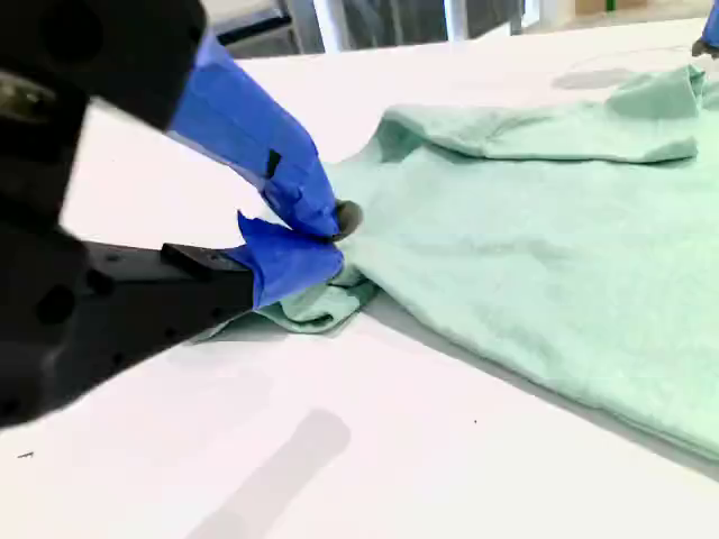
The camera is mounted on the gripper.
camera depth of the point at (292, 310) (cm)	18.3
